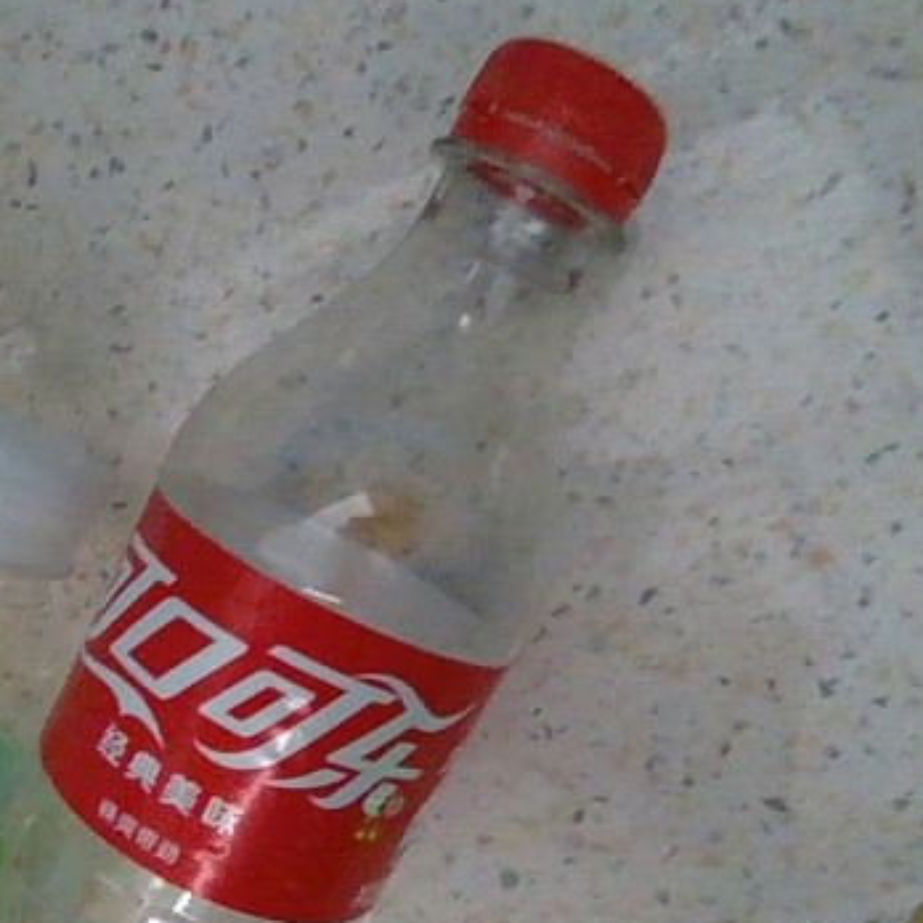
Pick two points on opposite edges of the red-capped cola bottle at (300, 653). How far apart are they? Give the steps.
True size ≈ 5.6 cm
Endpoints: (119, 571), (472, 731)
Size in the image = √((472 - 119)² + (731 - 571)²) = 388 px
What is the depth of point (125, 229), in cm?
20.0
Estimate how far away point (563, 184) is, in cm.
14.5
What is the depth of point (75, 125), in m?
0.20
